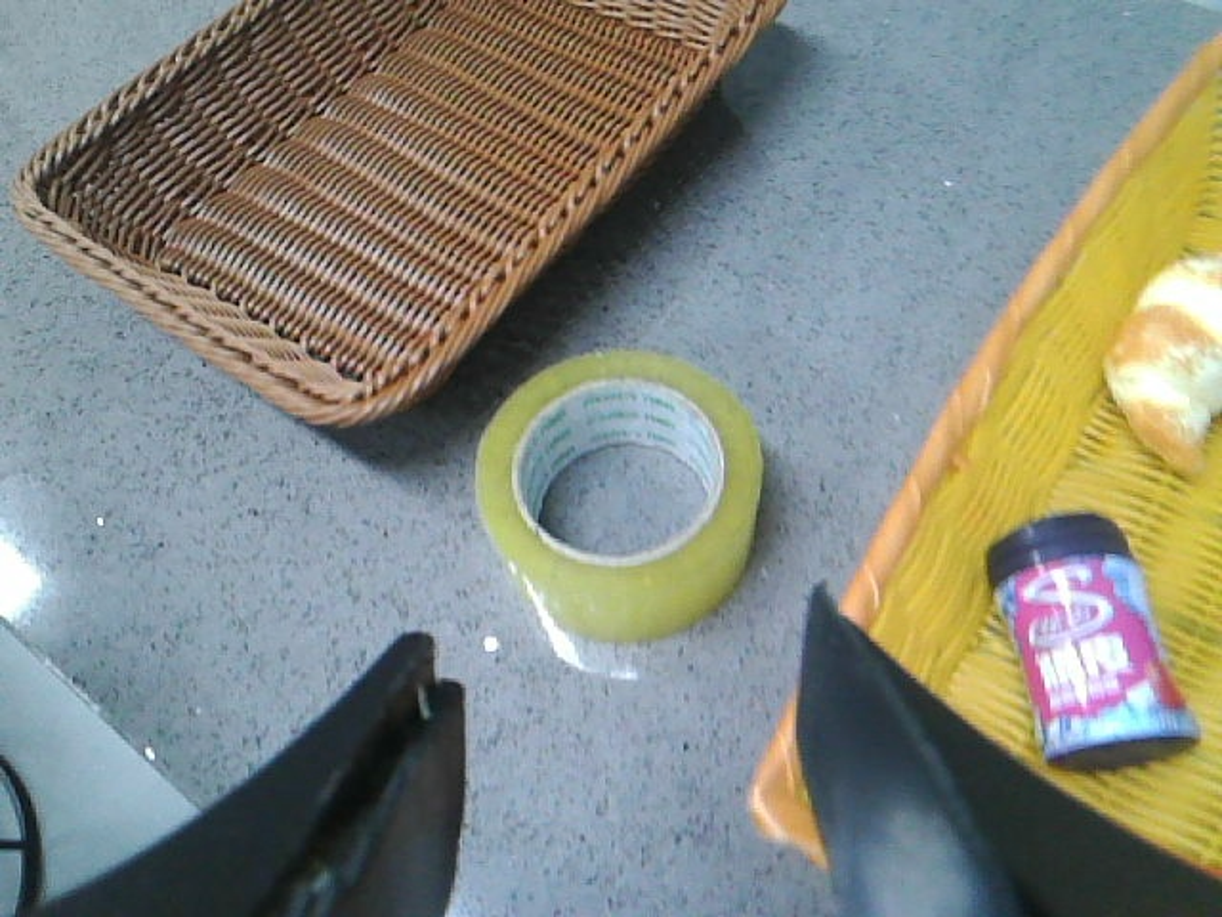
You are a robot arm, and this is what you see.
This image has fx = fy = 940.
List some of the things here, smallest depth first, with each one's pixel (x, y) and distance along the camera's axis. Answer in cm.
- pink and black jar: [1072, 593], 31.4 cm
- bread roll: [1163, 369], 36.4 cm
- yellow basket: [1033, 426], 37.1 cm
- clear yellow tape roll: [577, 405], 38.6 cm
- brown wicker basket: [331, 203], 49.1 cm

